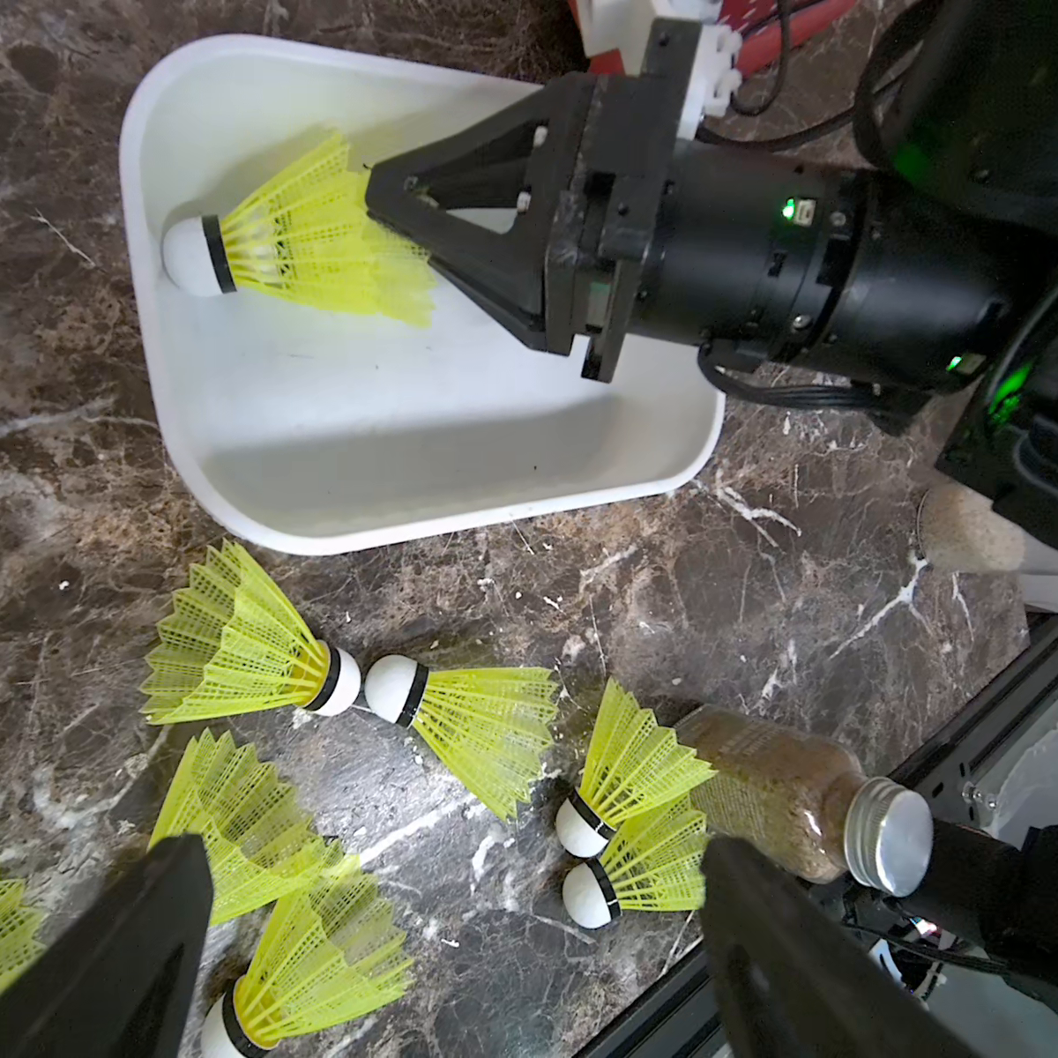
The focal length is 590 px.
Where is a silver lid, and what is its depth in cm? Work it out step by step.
Pixel: (886, 835)
Opposite edges: (870, 885), (907, 789)
Apparent span = sqrt((907 - 870)^2 + (885 - 789)^2) = 103 px
True span: about 4.1 cm
Distance from the camera = focal length * true span / apparent span = 590 * 4.1 / 103 = 23.5 cm
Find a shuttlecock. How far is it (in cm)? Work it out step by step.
Pixel: (639, 769)
Opposite edges: (558, 837), (660, 726)
Apparent span = sqrt((660 - 558)^2 + (837 - 726)^2) = 151 px
True span: about 7.5 cm
Distance from the camera = focal length * true span / apparent span = 590 * 7.5 / 151 = 29.3 cm
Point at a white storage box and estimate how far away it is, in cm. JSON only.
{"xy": [351, 431], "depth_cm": 26.9}
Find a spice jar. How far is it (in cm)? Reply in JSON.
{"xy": [786, 795], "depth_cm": 27.3}
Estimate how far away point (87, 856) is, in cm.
22.4
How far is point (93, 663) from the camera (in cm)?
22.7
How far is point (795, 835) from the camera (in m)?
0.272
